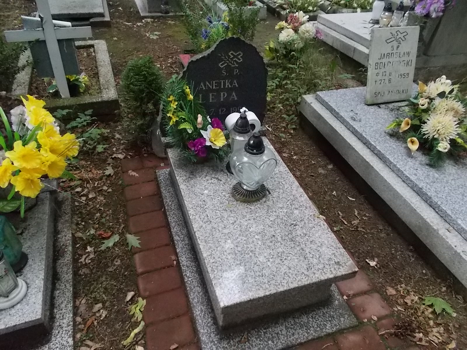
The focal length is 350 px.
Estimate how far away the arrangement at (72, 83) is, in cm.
244.9
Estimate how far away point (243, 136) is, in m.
1.697
